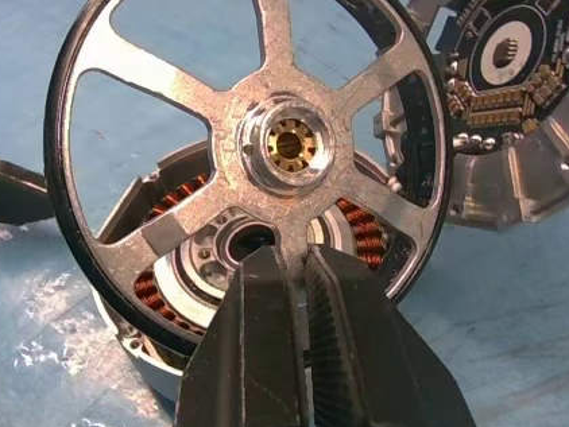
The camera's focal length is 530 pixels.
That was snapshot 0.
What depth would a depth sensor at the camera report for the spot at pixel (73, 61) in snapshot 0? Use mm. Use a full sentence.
The camera sees the spot at pixel (73, 61) in snapshot 0 at a depth of 88 mm.
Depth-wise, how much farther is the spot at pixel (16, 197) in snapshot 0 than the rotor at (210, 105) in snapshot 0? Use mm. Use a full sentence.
Taking the rotor at (210, 105) in snapshot 0 as the reference, the spot at pixel (16, 197) in snapshot 0 is farther away by 90 mm.
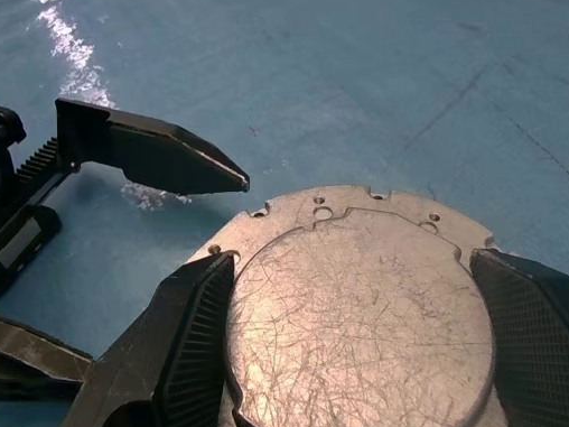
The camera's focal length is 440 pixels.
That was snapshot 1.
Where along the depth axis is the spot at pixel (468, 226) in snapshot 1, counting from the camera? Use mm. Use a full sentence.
The range from the camera to the spot at pixel (468, 226) in snapshot 1 is 113 mm.
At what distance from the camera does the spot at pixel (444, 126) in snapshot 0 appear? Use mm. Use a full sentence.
The distance from the camera to the spot at pixel (444, 126) in snapshot 0 is 128 mm.
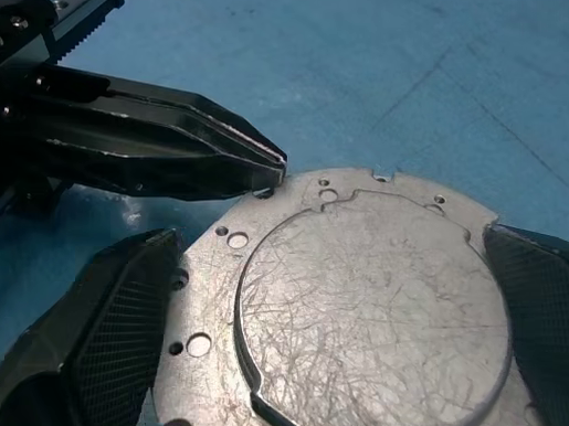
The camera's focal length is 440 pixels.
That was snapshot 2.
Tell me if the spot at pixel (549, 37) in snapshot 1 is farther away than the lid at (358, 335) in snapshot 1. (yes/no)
yes
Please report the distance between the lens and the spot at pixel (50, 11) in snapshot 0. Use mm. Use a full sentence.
The estimated depth of the spot at pixel (50, 11) in snapshot 0 from the camera is 327 mm.
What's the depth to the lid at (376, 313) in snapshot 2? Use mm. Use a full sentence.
The range from the camera to the lid at (376, 313) in snapshot 2 is 87 mm.
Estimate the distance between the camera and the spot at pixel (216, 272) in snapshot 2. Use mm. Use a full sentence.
The spot at pixel (216, 272) in snapshot 2 sits 100 mm from the camera.
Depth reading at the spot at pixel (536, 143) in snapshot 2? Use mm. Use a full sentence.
From the lens, the spot at pixel (536, 143) in snapshot 2 is about 177 mm away.
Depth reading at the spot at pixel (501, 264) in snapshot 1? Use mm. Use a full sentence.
The estimated depth of the spot at pixel (501, 264) in snapshot 1 from the camera is 89 mm.
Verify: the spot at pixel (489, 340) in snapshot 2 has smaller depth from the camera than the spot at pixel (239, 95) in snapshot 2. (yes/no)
yes
